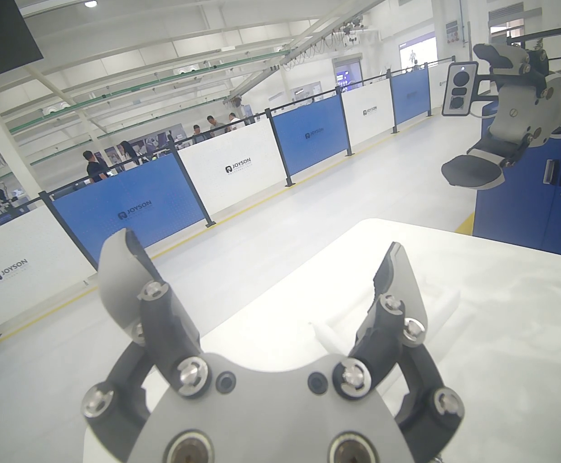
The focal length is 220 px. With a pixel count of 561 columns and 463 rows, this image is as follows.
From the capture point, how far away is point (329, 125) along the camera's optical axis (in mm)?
3643

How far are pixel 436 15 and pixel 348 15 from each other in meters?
1.934

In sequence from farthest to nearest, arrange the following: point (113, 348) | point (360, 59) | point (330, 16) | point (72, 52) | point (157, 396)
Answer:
point (360, 59) > point (330, 16) > point (72, 52) > point (113, 348) > point (157, 396)

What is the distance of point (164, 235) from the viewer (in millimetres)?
2875

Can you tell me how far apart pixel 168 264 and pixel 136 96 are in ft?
15.921

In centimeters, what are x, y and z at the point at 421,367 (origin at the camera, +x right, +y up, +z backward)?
(5.0, -4.8, -7.5)

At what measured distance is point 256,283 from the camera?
1.676 m

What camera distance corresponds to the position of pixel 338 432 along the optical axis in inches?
1.96

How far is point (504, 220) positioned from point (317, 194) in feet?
6.607

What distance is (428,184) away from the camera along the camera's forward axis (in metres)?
2.222

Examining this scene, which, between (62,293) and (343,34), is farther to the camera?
(343,34)

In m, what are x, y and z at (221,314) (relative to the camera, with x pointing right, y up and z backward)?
(-0.408, -0.581, -1.493)

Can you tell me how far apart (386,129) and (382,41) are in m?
3.313

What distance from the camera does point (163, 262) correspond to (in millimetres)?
2513

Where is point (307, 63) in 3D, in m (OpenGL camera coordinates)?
(0.723, 4.451, -5.626)

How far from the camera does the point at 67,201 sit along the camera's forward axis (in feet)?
7.362

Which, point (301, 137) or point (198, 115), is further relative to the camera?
point (198, 115)

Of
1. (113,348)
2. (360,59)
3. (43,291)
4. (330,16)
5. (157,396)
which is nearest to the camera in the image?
(157,396)

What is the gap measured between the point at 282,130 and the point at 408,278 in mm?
3531

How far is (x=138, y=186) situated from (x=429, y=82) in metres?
5.815

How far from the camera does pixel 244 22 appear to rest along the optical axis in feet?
15.065

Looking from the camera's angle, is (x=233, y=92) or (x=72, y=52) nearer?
(x=72, y=52)

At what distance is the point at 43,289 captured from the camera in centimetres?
231.9
